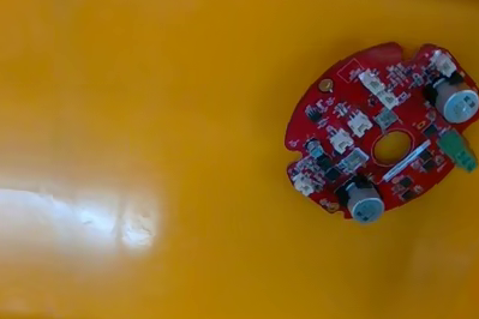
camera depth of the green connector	21.8 centimetres
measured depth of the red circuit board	21.3 centimetres
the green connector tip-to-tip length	2.2 centimetres
